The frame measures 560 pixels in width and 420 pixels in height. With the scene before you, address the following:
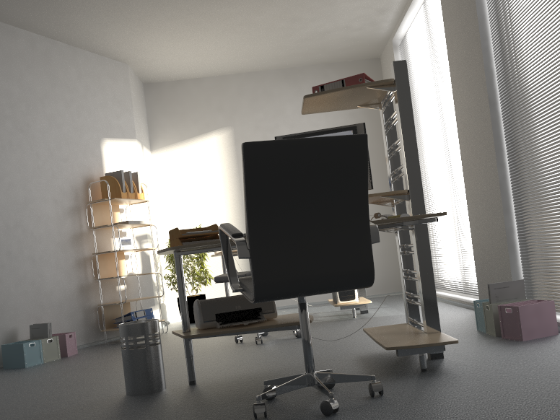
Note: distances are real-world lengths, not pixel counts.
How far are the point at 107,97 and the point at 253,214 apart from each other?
16.4 ft

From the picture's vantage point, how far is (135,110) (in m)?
7.39

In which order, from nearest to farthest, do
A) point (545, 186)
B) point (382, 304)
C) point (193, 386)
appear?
point (193, 386), point (545, 186), point (382, 304)

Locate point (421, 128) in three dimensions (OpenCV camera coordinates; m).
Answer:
(1.50, -0.86, 6.77)

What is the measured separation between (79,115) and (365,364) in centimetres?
436

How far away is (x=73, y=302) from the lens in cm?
605

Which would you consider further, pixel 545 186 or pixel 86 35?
pixel 86 35

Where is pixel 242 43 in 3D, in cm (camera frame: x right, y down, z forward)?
(-40, -181, 706)

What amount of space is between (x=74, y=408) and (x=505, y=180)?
309 cm

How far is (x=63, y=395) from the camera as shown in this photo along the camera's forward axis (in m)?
3.56

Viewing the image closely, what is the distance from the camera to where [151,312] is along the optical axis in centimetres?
642

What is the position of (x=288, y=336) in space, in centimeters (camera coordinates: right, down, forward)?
(7, 99, 498)

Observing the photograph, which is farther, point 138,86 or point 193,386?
point 138,86

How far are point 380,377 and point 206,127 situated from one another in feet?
18.3

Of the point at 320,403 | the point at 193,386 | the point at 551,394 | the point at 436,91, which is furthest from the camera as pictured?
the point at 436,91

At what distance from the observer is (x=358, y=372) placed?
10.4 ft

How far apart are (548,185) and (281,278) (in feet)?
7.01

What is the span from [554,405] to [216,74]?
6.62 metres

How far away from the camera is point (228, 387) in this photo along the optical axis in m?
3.17

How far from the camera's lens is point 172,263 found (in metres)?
7.34

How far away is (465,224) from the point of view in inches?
233

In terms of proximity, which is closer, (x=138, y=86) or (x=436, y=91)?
(x=436, y=91)

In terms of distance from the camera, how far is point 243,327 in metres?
3.26
